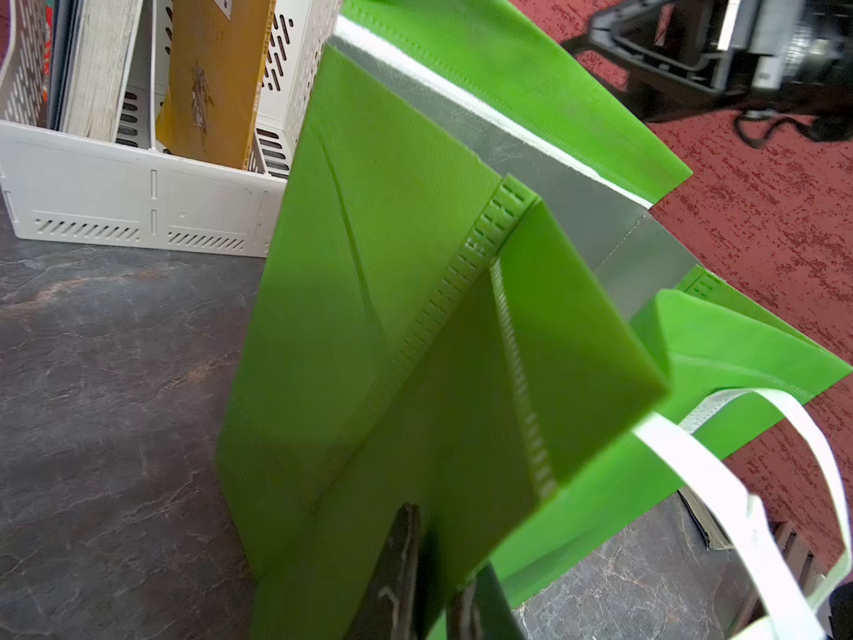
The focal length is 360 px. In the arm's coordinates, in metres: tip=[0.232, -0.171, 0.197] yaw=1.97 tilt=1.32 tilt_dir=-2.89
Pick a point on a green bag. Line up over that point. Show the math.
Green bag: pixel (424, 333)
Spot straight below the gripper: (275, 631)
Gap right in the image ~ -0.013 m (measured in the arm's xy plane; from this camera angle, the point appears right of the landing spot)
Gap up in the image ~ 0.044 m
Image right, in the arm's axes = (cos(yaw), sin(yaw)) = (cos(1.97), sin(1.97)) = (-0.389, 0.921)
Image up, in the arm's axes = (-sin(yaw), cos(yaw)) = (-0.921, -0.389)
Move = gap right * image right + gap up * image up = -0.013 * (-0.389, 0.921) + 0.044 * (-0.921, -0.389) = (-0.035, -0.029) m
New position = tip + move = (0.232, -0.171) + (-0.035, -0.029) = (0.197, -0.200) m
Distance to move = sqrt((-0.035)**2 + (-0.029)**2) = 0.045 m
Lined up before the move (within 0.02 m)? 0.045 >= 0.02, so no
